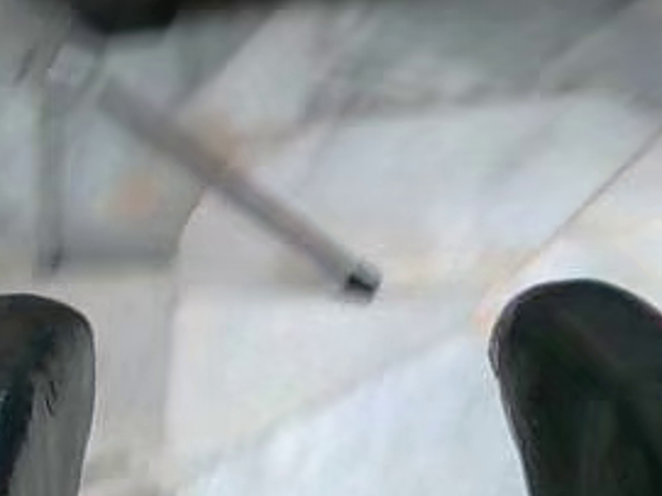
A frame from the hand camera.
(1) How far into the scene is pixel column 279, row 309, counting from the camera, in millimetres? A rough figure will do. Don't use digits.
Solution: One thousand eighty millimetres
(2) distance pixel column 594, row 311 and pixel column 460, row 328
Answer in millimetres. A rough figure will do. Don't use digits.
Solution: Nine hundred twenty millimetres
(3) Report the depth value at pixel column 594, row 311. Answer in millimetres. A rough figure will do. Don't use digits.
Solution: Ninety-three millimetres
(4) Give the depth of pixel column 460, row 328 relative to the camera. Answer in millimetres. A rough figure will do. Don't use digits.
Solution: One thousand five millimetres
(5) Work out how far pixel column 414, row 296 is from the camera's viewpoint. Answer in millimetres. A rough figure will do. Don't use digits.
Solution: One thousand forty-one millimetres
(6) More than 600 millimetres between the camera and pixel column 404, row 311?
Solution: Yes
